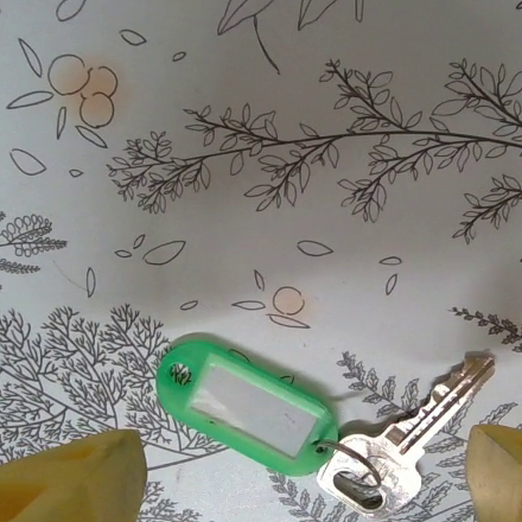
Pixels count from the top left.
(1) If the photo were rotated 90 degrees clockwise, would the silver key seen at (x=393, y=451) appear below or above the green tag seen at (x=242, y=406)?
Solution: below
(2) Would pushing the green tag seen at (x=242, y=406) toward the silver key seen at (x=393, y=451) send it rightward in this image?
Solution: yes
